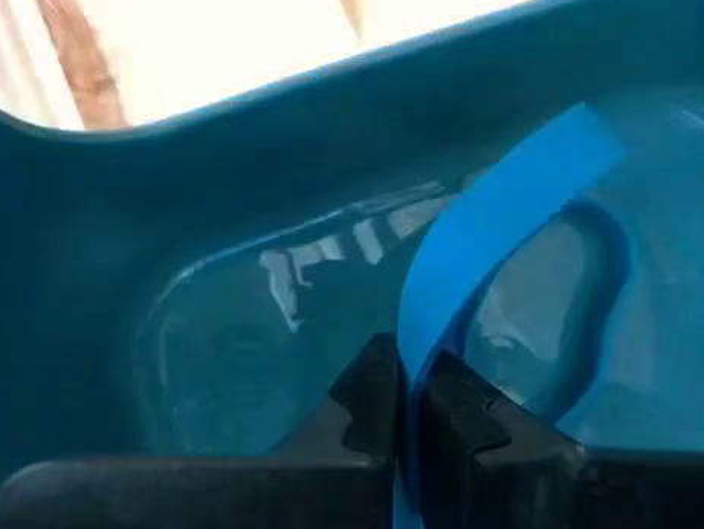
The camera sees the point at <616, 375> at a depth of 17.6 cm.
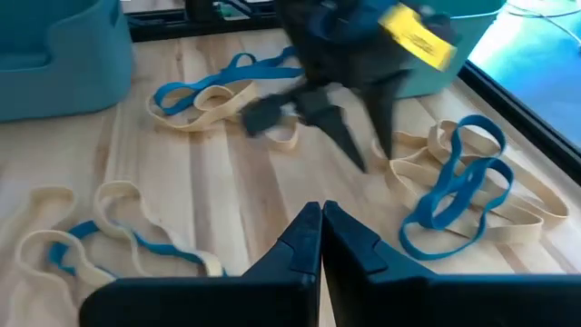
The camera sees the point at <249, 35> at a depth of 51.8 cm.
